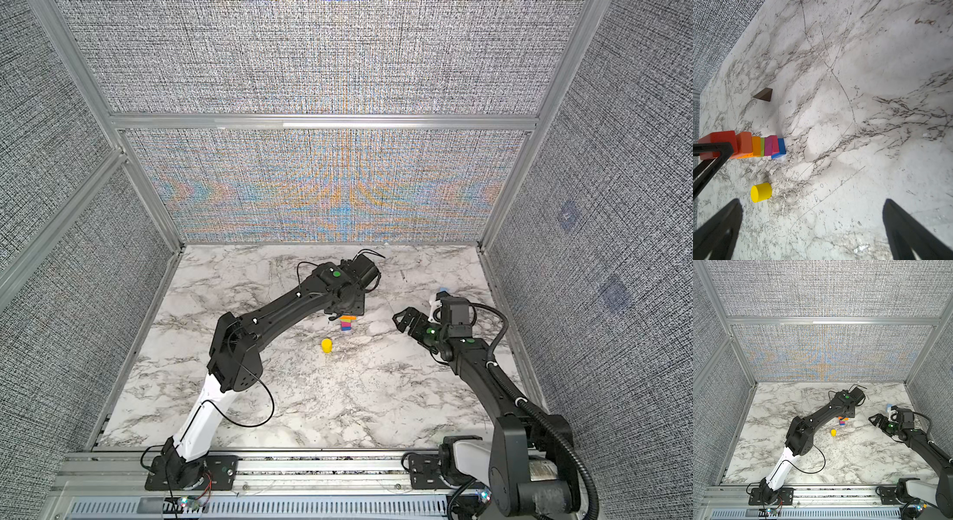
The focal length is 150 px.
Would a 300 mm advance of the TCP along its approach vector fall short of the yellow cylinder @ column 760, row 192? no
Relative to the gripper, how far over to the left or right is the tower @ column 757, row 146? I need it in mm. Should be 82 mm left.
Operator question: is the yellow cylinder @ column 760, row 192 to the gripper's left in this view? yes
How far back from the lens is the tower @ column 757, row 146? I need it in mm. Estimated at 221 mm.
